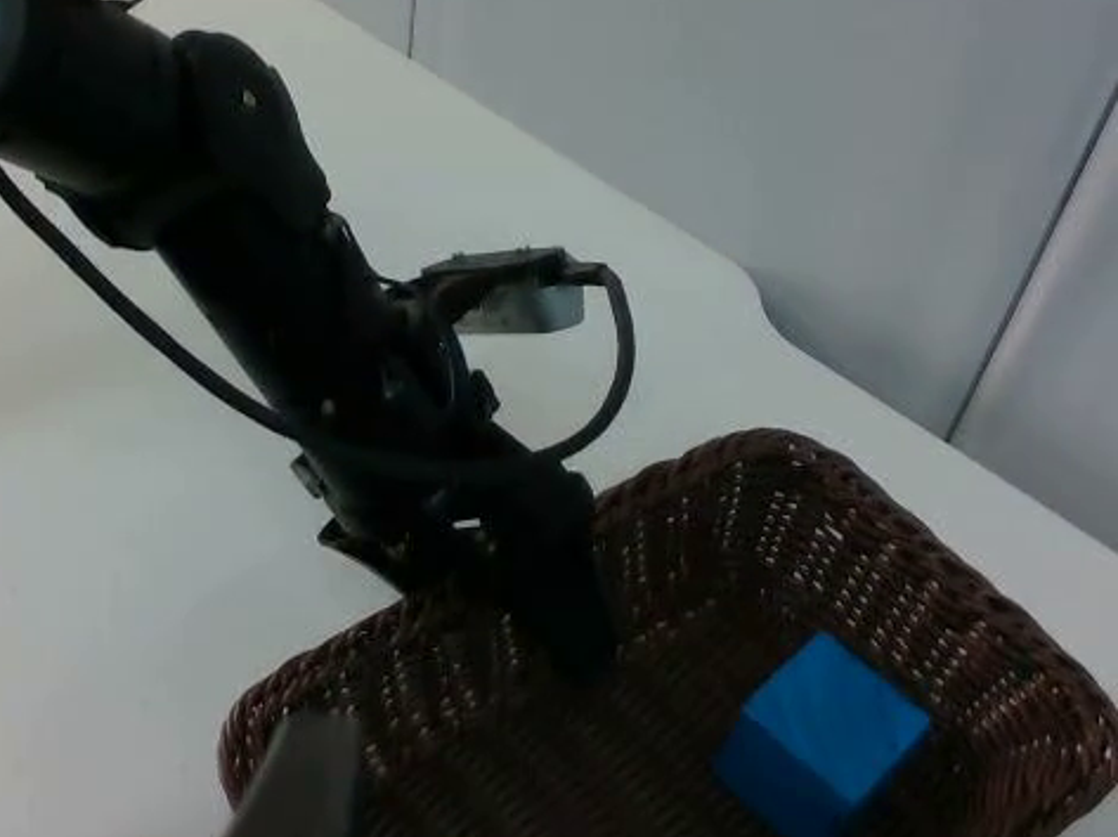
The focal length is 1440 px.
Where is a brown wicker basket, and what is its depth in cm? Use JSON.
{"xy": [542, 812], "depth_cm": 55.4}
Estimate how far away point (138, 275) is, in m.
0.77
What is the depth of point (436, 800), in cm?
55.4
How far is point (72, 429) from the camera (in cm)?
69.3
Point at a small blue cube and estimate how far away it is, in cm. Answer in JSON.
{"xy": [821, 736], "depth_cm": 52.0}
